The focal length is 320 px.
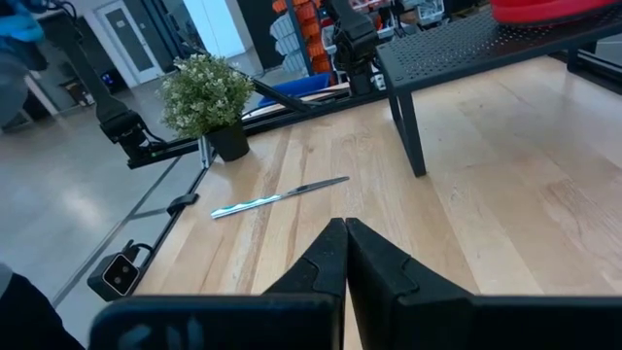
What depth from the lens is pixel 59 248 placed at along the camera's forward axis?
95.62 inches

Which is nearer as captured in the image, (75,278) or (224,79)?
(224,79)

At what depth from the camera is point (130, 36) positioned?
14.966ft

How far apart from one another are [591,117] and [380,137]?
0.291 m

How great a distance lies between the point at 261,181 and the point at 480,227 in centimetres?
35.8

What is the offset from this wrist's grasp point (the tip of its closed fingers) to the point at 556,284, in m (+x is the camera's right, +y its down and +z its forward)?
(0.195, 0.072, 0.153)

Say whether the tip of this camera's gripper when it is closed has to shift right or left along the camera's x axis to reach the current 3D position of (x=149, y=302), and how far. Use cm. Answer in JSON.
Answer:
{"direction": "left", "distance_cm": 2.9}

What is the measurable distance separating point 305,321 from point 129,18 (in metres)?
5.612

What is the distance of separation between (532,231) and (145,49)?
5501 millimetres

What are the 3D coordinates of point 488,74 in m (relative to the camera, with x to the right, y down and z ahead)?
(0.355, -0.205, 0.628)

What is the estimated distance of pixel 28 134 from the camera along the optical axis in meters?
4.909

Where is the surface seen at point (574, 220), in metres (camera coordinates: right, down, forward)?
(0.257, 0.043, 0.304)

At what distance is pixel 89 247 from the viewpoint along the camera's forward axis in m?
2.281

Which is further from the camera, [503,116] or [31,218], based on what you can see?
[31,218]

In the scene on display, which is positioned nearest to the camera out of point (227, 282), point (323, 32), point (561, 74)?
point (227, 282)

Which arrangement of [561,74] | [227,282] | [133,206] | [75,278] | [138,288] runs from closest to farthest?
[227,282]
[138,288]
[561,74]
[75,278]
[133,206]

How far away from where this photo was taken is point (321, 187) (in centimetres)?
49.0

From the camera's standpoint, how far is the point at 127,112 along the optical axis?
2.484 ft

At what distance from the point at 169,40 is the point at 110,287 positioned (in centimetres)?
49.3

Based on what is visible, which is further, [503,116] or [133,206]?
[133,206]

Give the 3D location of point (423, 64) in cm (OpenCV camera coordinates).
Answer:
(14.0, -14.1, 39.6)

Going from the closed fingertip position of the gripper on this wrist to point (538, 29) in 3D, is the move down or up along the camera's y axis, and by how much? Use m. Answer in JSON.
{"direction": "up", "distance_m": 0.190}

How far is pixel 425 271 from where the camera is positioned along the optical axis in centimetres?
6.7

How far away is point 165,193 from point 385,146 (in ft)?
8.316

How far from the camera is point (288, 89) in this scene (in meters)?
2.559

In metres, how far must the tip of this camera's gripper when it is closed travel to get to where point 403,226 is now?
0.281

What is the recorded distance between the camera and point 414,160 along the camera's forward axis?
424 mm
